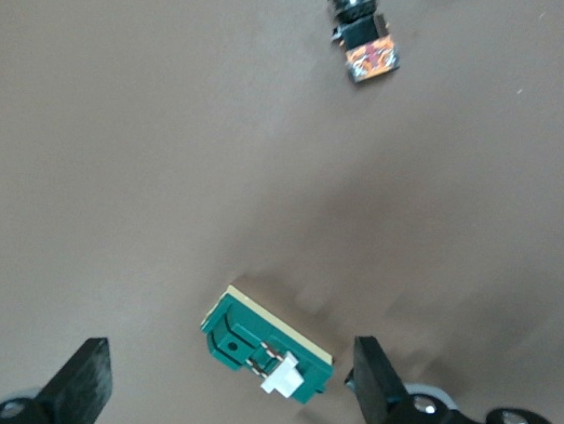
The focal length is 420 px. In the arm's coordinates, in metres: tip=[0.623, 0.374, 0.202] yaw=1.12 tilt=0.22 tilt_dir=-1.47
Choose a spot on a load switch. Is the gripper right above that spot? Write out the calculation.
Load switch: pixel (265, 345)
Where the gripper would land: (290, 212)
Error right in the picture ≈ -0.017 m
Error up in the picture ≈ -0.108 m
Picture right, in the arm's axes = (cos(yaw), sin(yaw)) = (cos(1.12), sin(1.12)) = (0.436, 0.900)
Picture up, in the arm's axes = (-sin(yaw), cos(yaw)) = (-0.900, 0.436)
Move = error right · picture right + error up · picture up = -0.017 · (0.436, 0.900) + (-0.108) · (-0.900, 0.436) = (0.090, -0.062) m
Goal = tip + move = (0.623, 0.374) + (0.090, -0.062) = (0.713, 0.312) m
Distance to move = √(0.090² + (-0.062)²) = 0.109 m
Lined up (within 0.02 m)? 0.109 ≥ 0.02, so no
